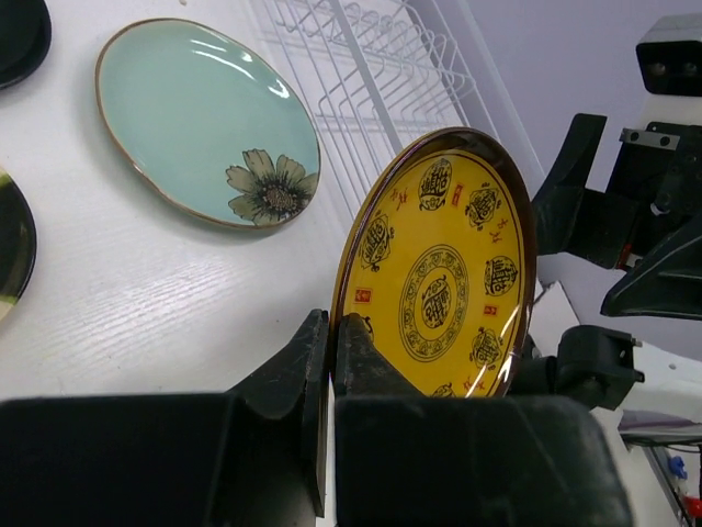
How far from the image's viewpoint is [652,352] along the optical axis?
459 mm

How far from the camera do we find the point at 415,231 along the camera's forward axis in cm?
18.4

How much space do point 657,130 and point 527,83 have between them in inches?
19.61

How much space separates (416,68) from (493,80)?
15.3cm

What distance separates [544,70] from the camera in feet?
2.260

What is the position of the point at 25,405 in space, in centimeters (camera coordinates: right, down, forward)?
(-2.6, 1.1, 3.4)

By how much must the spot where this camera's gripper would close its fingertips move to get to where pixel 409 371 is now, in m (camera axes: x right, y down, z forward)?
(0.031, 0.029, 0.043)

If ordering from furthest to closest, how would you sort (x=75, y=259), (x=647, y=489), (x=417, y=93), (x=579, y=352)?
1. (x=647, y=489)
2. (x=417, y=93)
3. (x=579, y=352)
4. (x=75, y=259)

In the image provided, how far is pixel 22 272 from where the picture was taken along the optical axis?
239 mm

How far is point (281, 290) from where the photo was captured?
37.3 centimetres

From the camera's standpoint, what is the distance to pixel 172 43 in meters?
0.375

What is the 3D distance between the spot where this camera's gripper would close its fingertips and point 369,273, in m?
0.025

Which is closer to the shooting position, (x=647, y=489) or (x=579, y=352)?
(x=579, y=352)

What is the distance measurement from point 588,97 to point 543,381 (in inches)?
17.85

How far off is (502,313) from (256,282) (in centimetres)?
20.5

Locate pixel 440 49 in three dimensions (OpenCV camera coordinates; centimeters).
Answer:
(15.8, -40.2, 78.1)

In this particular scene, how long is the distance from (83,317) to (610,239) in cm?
35.2

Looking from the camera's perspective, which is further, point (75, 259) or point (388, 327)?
point (75, 259)

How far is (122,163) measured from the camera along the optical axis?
314 millimetres

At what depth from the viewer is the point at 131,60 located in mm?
340

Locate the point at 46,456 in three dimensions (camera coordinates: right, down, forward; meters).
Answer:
(-0.023, 0.014, 0.031)

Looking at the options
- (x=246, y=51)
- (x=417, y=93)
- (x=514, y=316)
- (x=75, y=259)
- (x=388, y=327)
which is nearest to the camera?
(x=388, y=327)

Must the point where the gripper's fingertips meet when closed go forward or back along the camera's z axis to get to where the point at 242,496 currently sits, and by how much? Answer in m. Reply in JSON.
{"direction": "back", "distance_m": 0.106}

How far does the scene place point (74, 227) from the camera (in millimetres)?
278

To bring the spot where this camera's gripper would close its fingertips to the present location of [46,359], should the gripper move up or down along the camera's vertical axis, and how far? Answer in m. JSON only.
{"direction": "down", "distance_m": 0.036}

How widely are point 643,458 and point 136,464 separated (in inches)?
38.99

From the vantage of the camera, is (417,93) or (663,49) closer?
(663,49)
